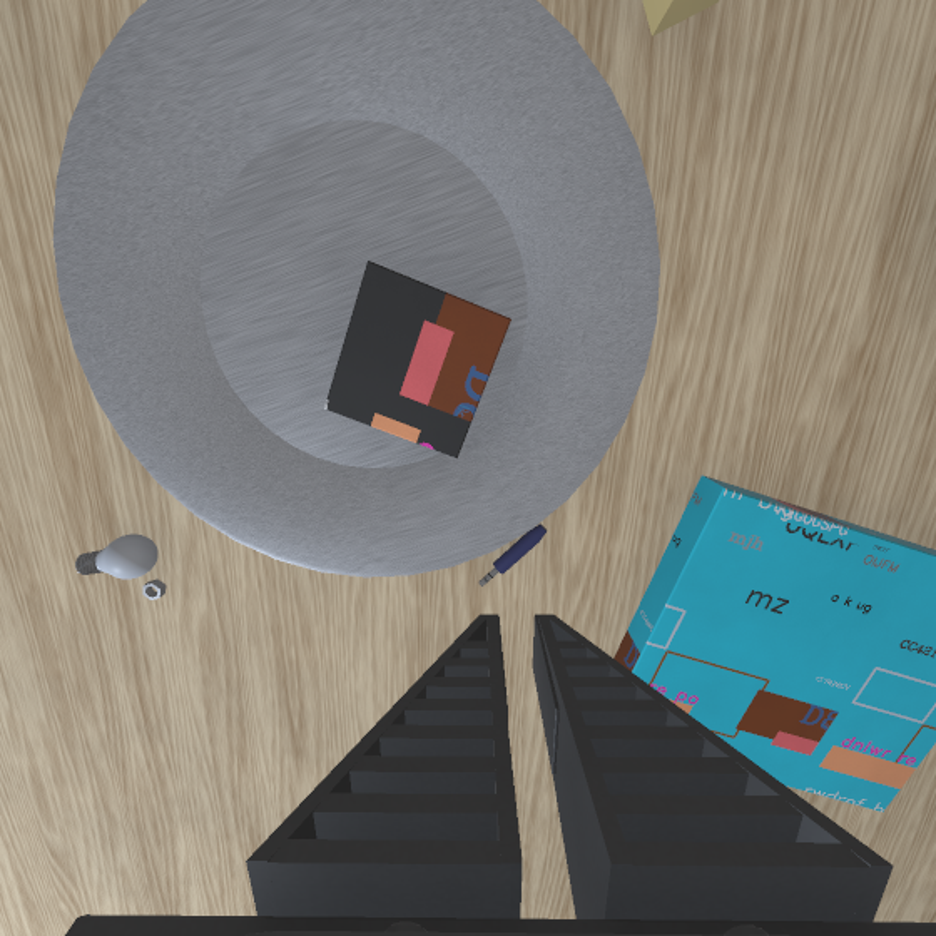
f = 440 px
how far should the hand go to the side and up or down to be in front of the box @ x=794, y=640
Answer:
right by 6.2 inches, then down by 3.2 inches
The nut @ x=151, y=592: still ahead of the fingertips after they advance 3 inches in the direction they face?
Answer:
yes
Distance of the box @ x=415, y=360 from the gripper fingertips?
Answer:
roughly 4.7 inches
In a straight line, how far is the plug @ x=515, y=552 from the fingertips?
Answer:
roughly 5.1 inches
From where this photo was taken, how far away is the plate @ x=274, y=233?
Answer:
roughly 7.7 inches
